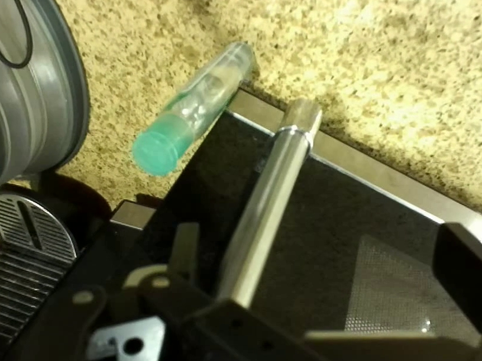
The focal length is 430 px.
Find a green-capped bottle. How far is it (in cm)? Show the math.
Pixel: (197, 109)
Edges: (178, 92), (212, 123)
Span in the image = sqrt((212 - 178)**2 + (123 - 92)**2) = 46 px
True span ~ 2.4 cm
Depth = focal length * true span / span in the image = 430 * 2.4 / 46 = 22.4 cm
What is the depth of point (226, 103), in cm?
25.2
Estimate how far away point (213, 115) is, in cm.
23.2
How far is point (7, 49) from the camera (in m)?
0.288
